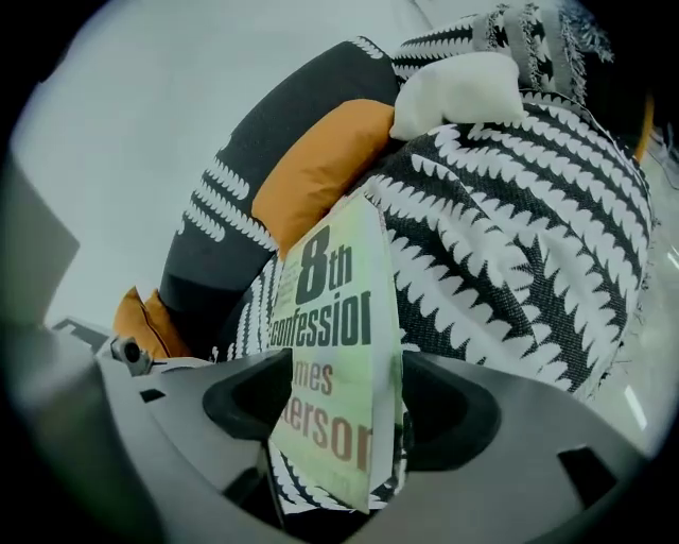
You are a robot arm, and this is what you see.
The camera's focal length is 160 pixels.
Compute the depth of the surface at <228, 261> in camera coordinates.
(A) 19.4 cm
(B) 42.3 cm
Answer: B
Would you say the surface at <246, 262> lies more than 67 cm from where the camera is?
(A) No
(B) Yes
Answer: A
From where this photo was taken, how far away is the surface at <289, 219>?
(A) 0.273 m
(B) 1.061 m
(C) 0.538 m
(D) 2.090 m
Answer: A
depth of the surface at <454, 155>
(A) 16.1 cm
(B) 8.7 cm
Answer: A
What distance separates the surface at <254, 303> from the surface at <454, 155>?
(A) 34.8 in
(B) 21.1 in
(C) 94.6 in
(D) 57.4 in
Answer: B
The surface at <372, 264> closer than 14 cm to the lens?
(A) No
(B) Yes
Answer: B
